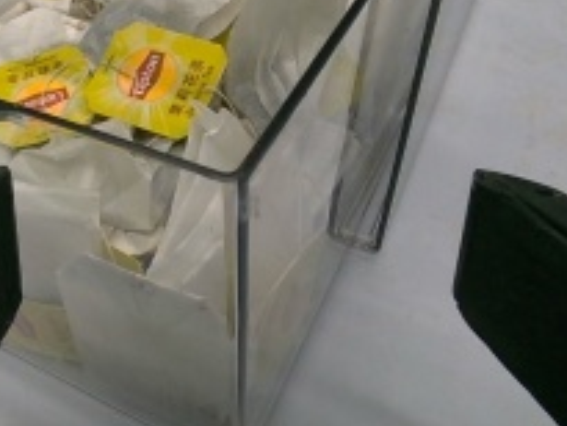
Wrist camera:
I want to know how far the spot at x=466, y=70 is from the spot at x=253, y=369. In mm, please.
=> Around 198 mm, point to point.
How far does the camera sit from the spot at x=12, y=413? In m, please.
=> I'd estimate 0.154 m.
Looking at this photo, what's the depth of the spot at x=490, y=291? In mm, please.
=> Maybe 97 mm.
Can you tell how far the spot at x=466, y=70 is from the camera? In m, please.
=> Its depth is about 0.270 m.
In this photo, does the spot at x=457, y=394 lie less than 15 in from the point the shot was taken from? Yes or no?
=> Yes.
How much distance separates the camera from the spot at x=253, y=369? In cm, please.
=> 11.4 cm, roughly.
